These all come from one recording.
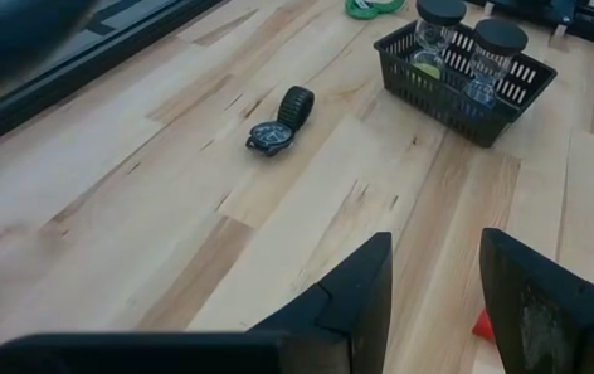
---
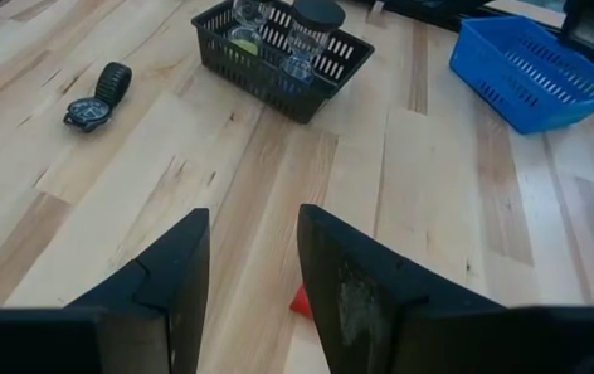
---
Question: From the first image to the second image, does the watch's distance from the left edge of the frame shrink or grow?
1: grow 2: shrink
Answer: 2

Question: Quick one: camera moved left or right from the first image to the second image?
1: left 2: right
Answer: 2

